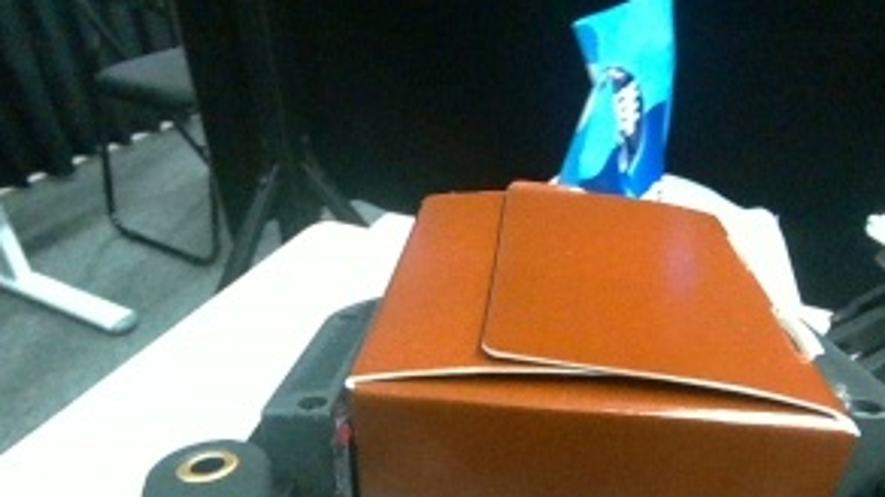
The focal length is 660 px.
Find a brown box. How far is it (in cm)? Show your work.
Pixel: (607, 428)
Endpoints: (359, 437), (853, 437)
Apparent size = 853 - 359 = 494 px
Actual size ≈ 5.2 cm
Depth = focal length · actual size / apparent size = 660 · 5.2 / 494 = 6.9 cm
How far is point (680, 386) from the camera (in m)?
0.072
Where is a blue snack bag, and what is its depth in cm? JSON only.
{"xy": [616, 162], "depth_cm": 29.1}
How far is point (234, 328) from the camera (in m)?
0.540
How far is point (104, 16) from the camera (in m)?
2.061
